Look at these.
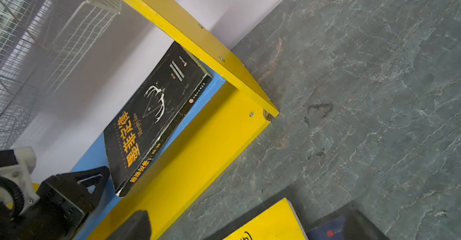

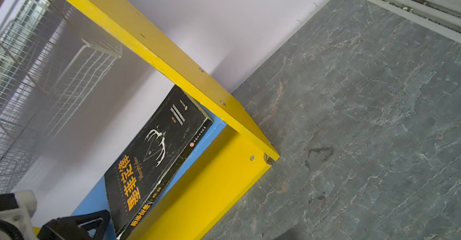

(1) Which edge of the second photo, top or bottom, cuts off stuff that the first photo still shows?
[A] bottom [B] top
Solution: [A]
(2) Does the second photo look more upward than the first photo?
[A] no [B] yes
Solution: [B]
